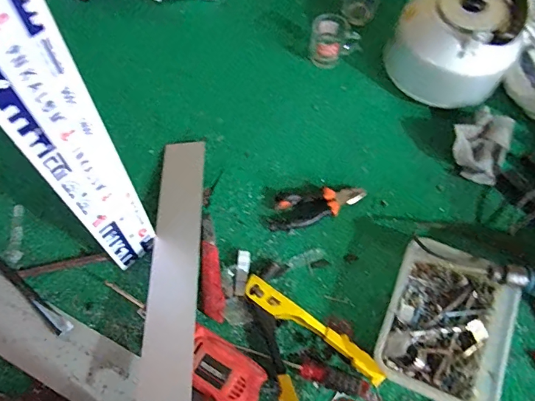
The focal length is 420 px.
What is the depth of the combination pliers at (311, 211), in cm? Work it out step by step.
Edge pixels: (274, 209), (366, 195)
Actual span across the line of sight: about 16.7 cm
Span in pixels = sqrt((366 - 274)^2 + (209 - 195)^2) = 93 px
Distance from the camera = focal length * actual span / span in pixels = 420 * 16.7 / 93 = 75.4 cm
